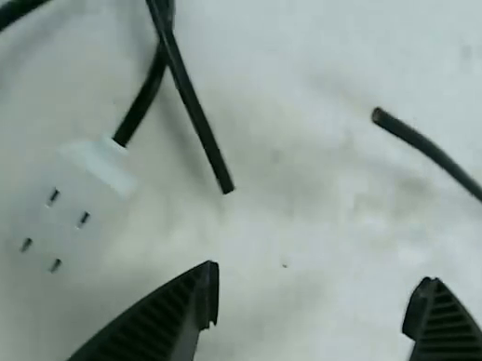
> which way would the white plug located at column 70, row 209 have to go, left or right, to be in the middle of the frame horizontally?
right
> Is the white plug too wide for the fingers, given they open to 8 cm?
no
